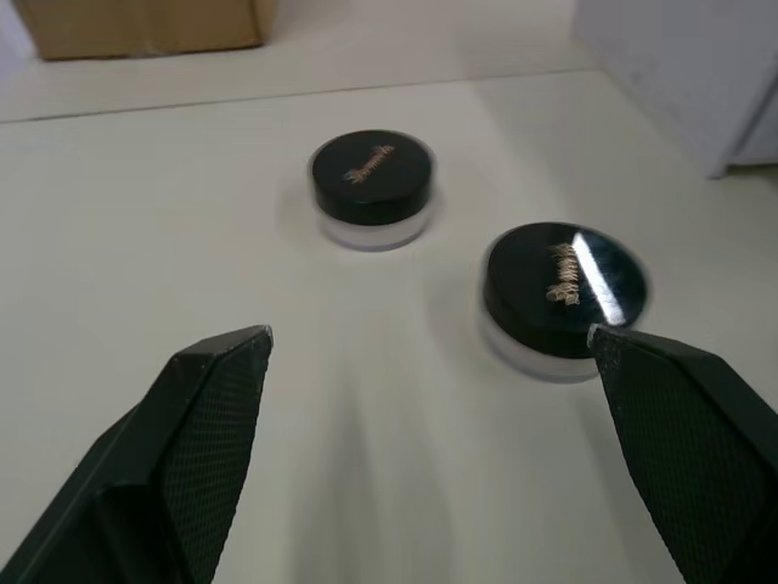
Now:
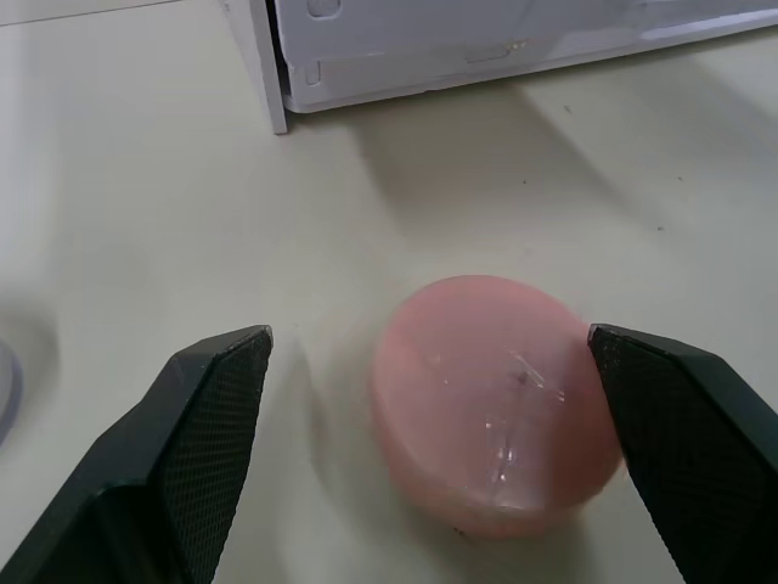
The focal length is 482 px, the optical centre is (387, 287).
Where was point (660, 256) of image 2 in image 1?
out of view
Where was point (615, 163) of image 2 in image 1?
out of view
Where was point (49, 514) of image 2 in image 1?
on the gripper
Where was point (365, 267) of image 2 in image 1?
out of view
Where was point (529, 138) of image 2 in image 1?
out of view
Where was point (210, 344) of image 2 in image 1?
on the gripper
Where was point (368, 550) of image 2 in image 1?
out of view
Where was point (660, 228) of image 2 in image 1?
out of view
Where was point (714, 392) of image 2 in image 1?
on the gripper
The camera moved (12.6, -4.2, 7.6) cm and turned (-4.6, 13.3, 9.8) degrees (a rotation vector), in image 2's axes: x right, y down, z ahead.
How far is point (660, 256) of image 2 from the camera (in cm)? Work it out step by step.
Same point in image 1: out of view, so can't triangulate
Depth ≈ 14.1 cm
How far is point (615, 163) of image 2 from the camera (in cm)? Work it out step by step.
Same point in image 1: out of view, so can't triangulate
Depth ≈ 16.7 cm
